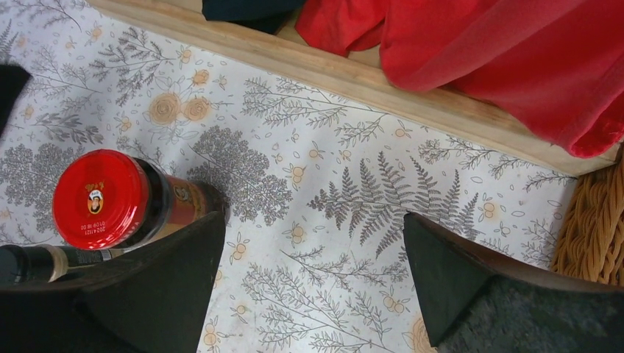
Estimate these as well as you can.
Where does the red cloth at (527, 53) sit, left or right, with respect to the gripper? Answer in a sentence. Answer: From the hand's current position, the red cloth at (527, 53) is to the right.
Checking alignment with the red-lidded jar: does the arm go left or right? Answer in a sentence. Answer: From the hand's current position, the red-lidded jar is to the left.
Quick one: fingertip distance to the wicker basket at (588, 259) (mm)? No need to be exact. Answer in a sentence. Answer: The gap between the jaw tips and the wicker basket is about 198 millimeters.
Question for the scene: gripper goes 20 millimeters ahead in its facing direction — is the red-lidded jar still beyond it? (Y/N) Answer: Y
Along the approach axis only, how far from the fingertips to the red cloth at (527, 53) (mm)? No need to be exact. Answer in a sentence. Answer: The red cloth at (527, 53) lies ahead of the gripper tips, along the gripper axis, by 76 millimeters.
